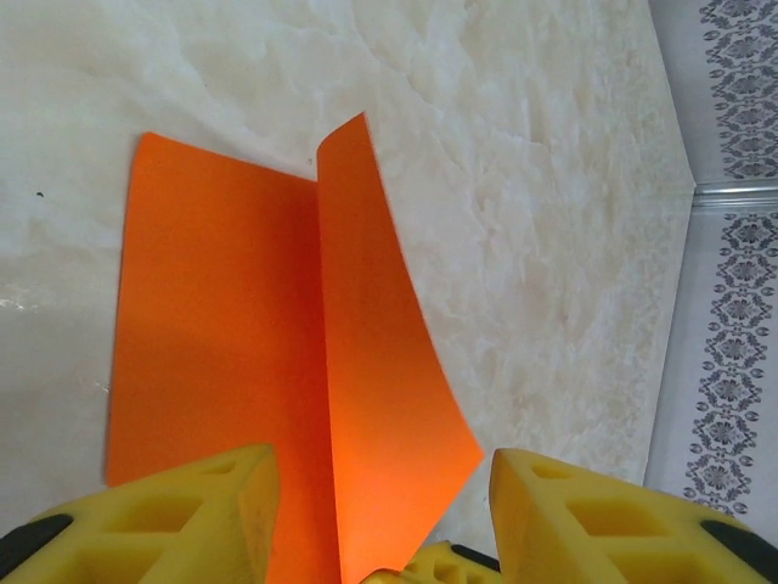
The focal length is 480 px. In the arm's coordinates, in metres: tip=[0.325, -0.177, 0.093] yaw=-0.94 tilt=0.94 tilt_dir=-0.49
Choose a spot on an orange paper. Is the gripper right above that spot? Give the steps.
Orange paper: at (271, 323)
Going straight down, the gripper lands at: (180, 392)
Error right in the picture ≈ 0.032 m
Error up in the picture ≈ 0.019 m
Picture right, in the arm's axes = (cos(yaw), sin(yaw)) = (cos(-0.94), sin(-0.94)) = (0.590, -0.808)
Picture up, in the arm's axes = (-sin(yaw), cos(yaw)) = (0.808, 0.590)
Move = error right × picture right + error up × picture up = 0.032 × (0.590, -0.808) + 0.019 × (0.808, 0.590) = (0.034, -0.015) m
Goal = tip + move = (0.325, -0.177) + (0.034, -0.015) = (0.359, -0.192) m
Length of the move = √(0.034² + (-0.015)²) = 0.037 m
Lined up (within 0.02 m)? 0.037 ≥ 0.02, so no
